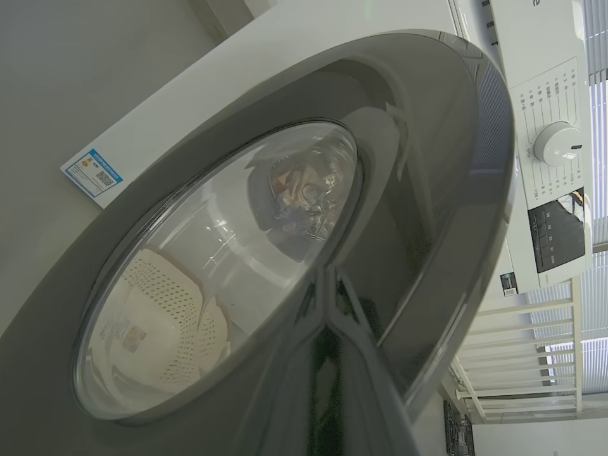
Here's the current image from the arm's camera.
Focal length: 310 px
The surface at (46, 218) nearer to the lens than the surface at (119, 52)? Yes.
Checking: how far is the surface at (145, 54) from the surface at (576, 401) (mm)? About 2552 mm.
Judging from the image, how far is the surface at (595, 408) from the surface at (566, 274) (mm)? About 1846 mm.
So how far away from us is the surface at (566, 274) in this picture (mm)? About 465 mm.
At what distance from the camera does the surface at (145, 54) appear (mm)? About 801 mm.
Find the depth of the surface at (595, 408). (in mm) About 1529 mm.
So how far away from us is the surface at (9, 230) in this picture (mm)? About 514 mm.
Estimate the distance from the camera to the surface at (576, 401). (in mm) About 1591 mm.
